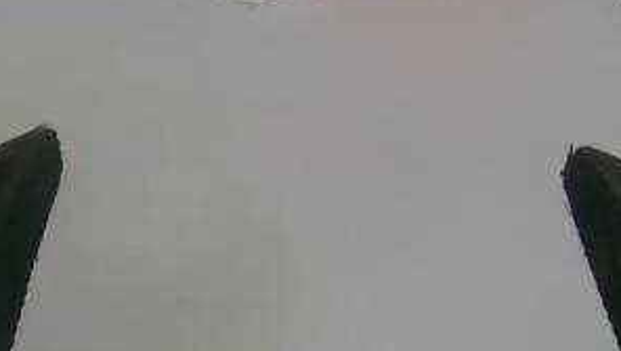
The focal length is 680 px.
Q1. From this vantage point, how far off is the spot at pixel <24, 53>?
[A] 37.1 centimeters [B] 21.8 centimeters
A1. A

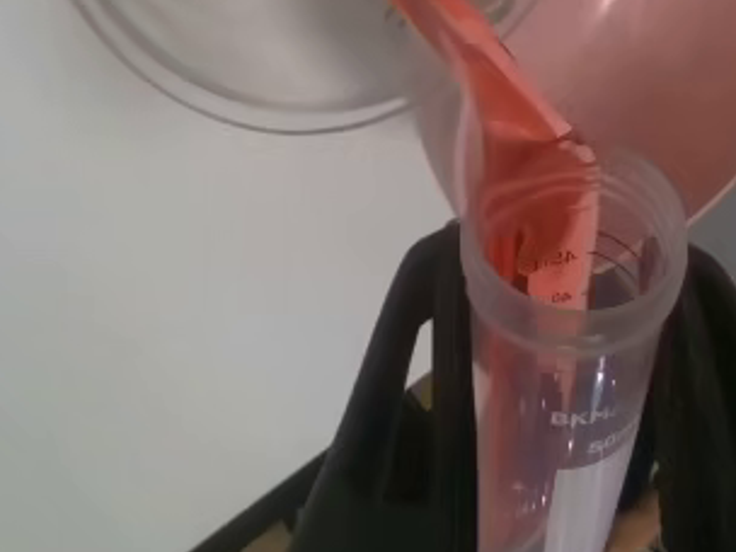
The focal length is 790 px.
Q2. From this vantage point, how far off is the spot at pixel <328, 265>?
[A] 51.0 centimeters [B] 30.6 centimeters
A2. B

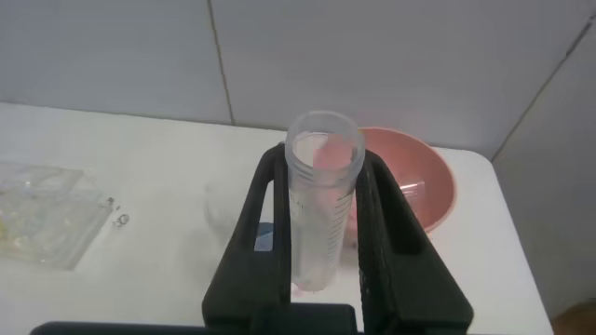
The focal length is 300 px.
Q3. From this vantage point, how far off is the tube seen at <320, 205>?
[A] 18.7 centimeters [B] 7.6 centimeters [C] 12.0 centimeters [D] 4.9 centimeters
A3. C

